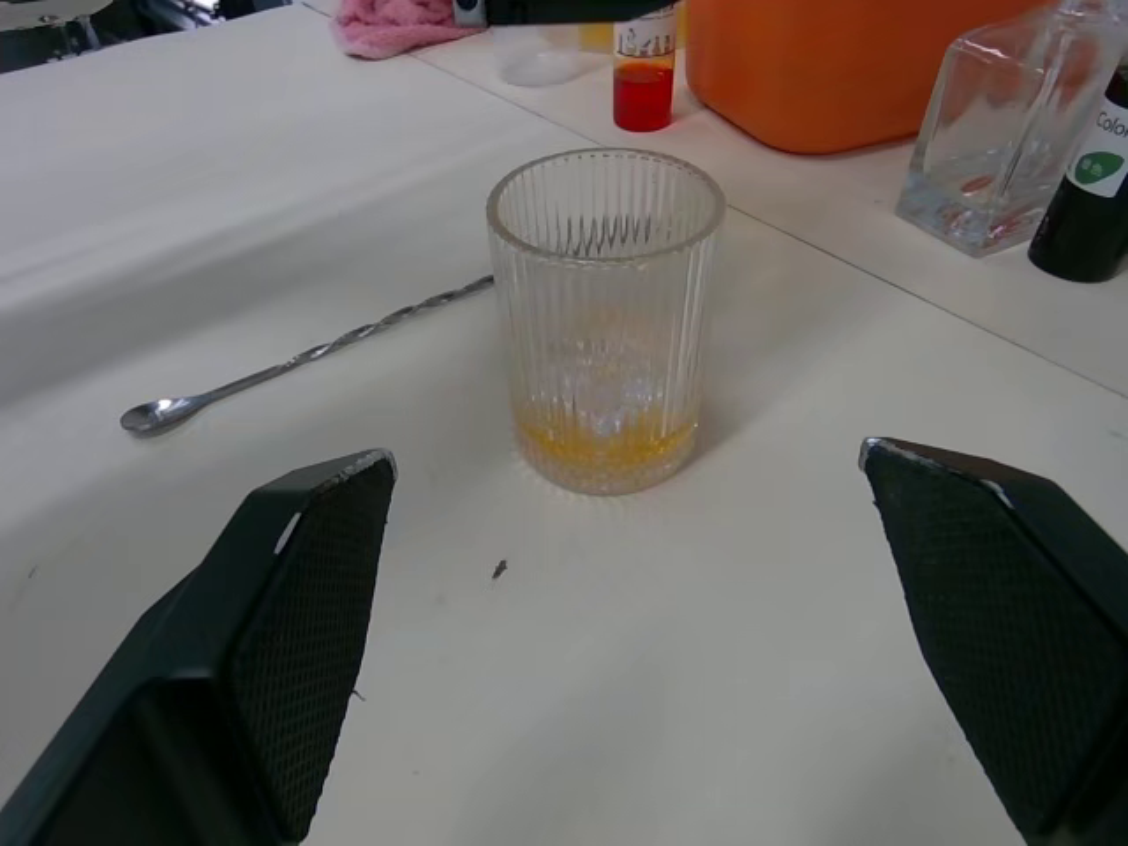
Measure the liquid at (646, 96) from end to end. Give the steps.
Actual size ≈ 3.6 cm
Edge pixels: (614, 96), (672, 96)
Size in the image = 672 − 614 = 58 px
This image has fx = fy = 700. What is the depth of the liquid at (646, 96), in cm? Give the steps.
Depth = focal length × actual size ÷ size in the image = 700 × 3.6 ÷ 58 = 43.4 cm
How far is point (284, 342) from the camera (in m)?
0.299
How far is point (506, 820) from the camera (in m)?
0.165
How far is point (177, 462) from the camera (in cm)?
25.1
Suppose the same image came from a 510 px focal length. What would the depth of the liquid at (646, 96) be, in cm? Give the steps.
Depth = focal length × actual size ÷ size in the image = 510 × 3.6 ÷ 58 = 31.7 cm
